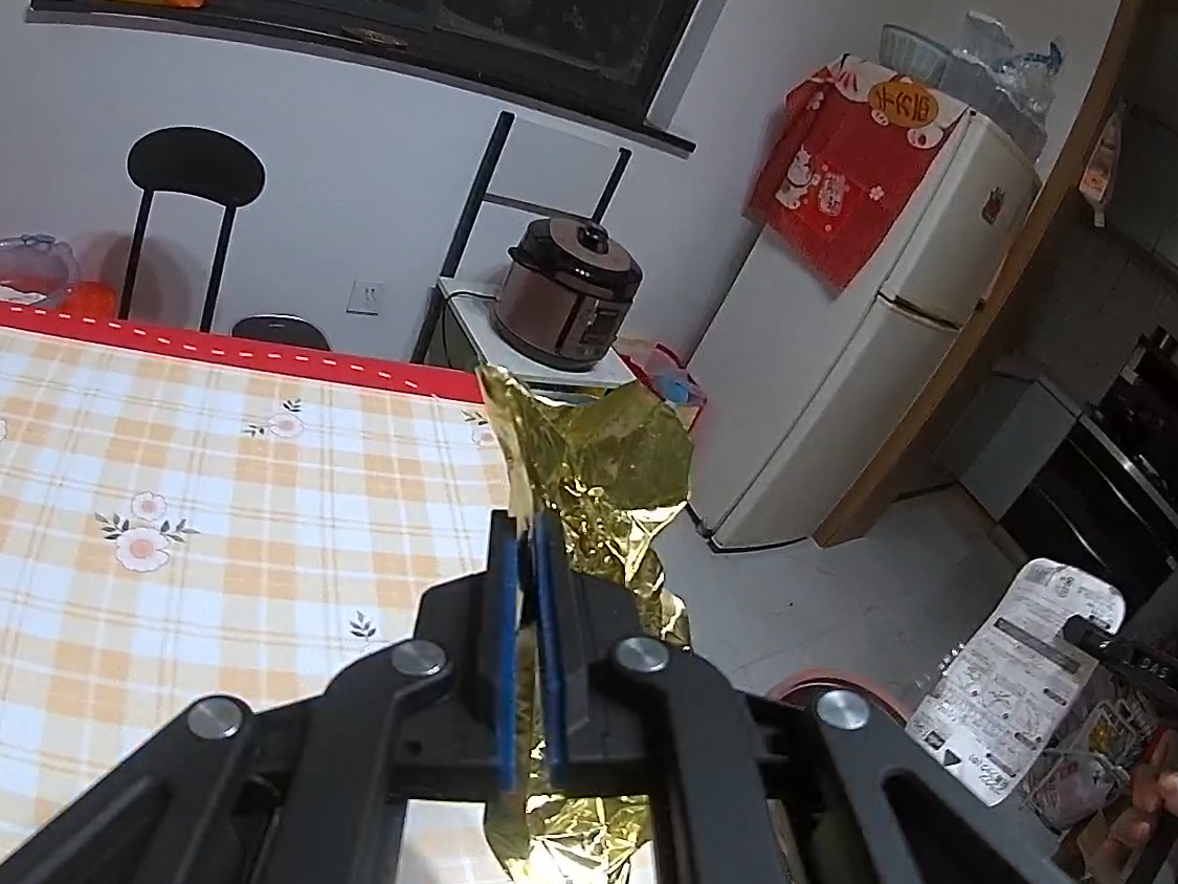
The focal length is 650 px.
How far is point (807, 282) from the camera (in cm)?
153.8
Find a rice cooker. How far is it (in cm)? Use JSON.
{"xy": [569, 285], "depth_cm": 126.7}
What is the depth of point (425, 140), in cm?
134.9
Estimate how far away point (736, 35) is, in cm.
143.8
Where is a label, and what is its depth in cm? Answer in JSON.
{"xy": [899, 101], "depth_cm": 127.2}
